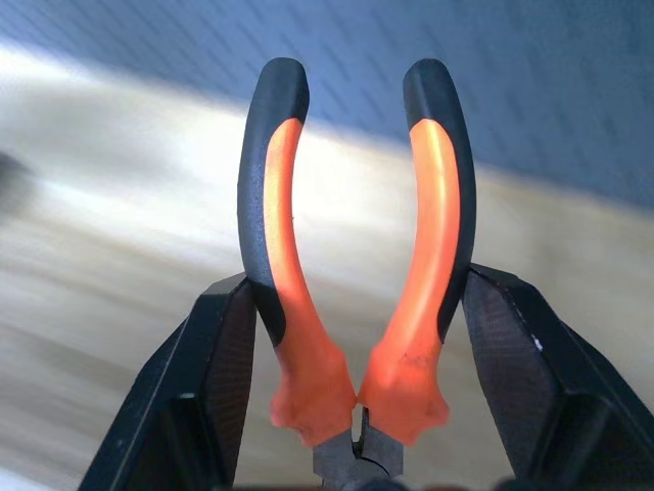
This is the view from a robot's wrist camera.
Q: Say how far the pliers at <433, 225> is from the surface at <83, 363>. (Unit: centimeters) Round it. Just the number.
A: 19
Q: Say how far the surface at <16, 82> is from the surface at <442, 304>. (Unit: centimeters) Round it. Just the number.
A: 35
Q: Say how far the surface at <199, 241> is from the surface at <578, 374>. (Unit: centimeters) Round it. Just the number.
A: 20
